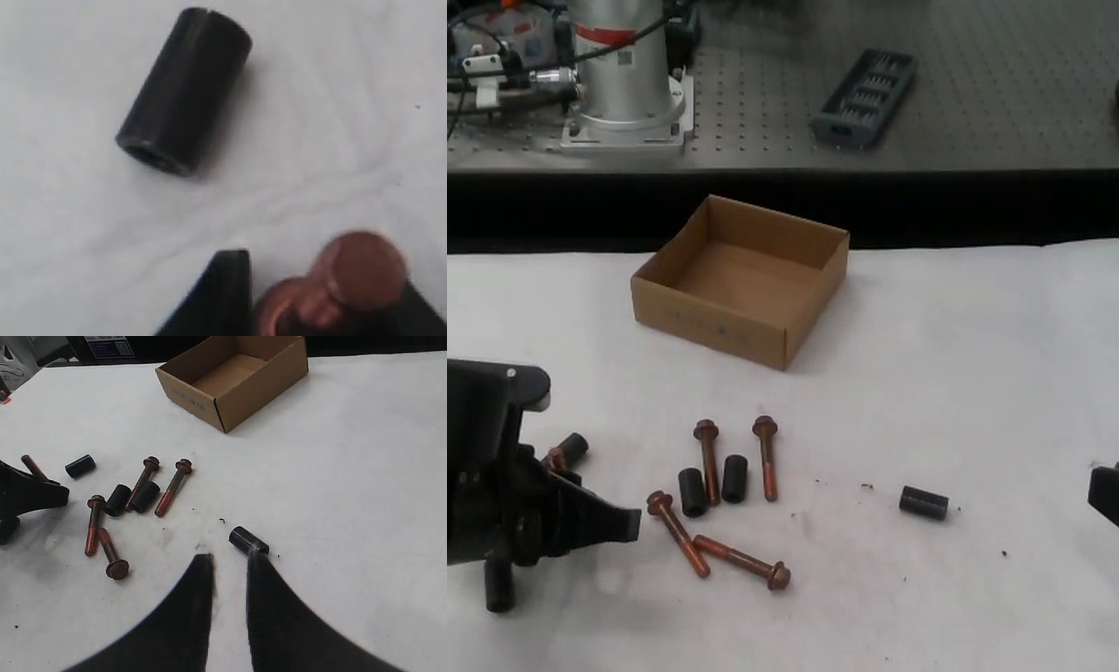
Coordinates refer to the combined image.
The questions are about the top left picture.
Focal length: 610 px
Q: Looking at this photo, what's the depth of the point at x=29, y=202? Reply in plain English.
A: It's 136 millimetres away.
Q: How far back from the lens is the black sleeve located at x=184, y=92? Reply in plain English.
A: That's 127 millimetres.
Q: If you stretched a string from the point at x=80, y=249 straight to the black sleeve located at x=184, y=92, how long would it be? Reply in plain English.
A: About 39 millimetres, straight-line.
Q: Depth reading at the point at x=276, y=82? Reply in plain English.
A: It's about 144 millimetres away.
